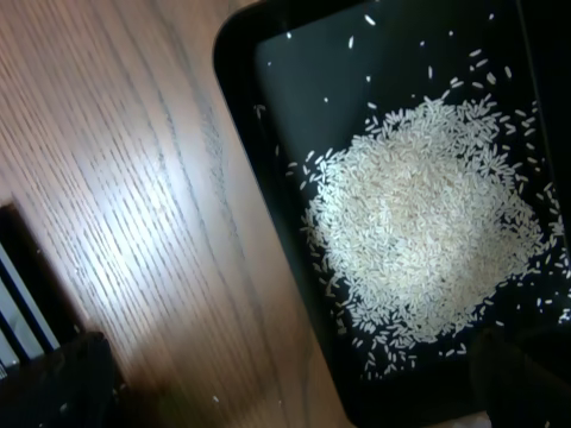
What move in the plane at right angles to the fingers makes the tool tip face the shallow black rectangular bin at pixel (283, 82) head-on? Answer: Move 0.002 meters to the left and 0.041 meters up to align with the shallow black rectangular bin at pixel (283, 82).
After a 0.1 meters push forward along its pointing axis, is the end effector still shy of the shallow black rectangular bin at pixel (283, 82)? Answer: Yes.
